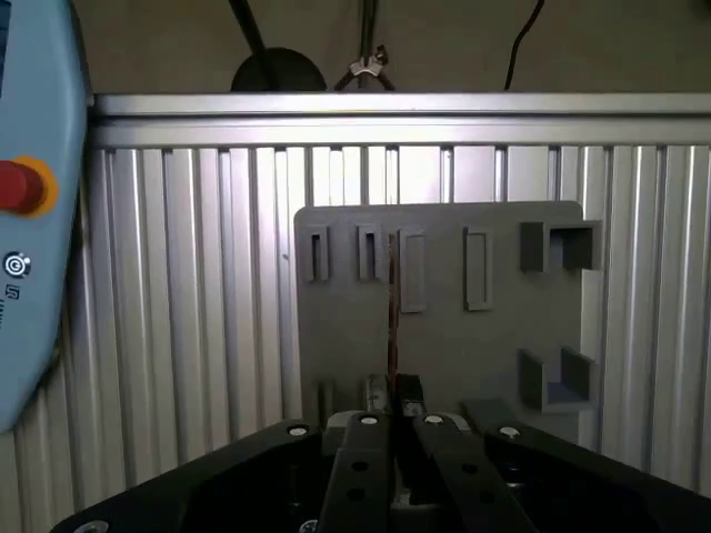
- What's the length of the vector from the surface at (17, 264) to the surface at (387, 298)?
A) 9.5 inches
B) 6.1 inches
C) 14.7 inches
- A)
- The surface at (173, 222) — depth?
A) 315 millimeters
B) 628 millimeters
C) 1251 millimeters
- A)
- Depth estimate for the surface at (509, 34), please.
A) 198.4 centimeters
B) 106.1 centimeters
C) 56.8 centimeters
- B)
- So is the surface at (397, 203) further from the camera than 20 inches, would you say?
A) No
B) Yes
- A)
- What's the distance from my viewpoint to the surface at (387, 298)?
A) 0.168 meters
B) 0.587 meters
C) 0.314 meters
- C)
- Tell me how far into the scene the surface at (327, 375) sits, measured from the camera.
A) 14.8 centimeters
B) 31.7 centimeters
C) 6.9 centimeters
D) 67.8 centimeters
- B)
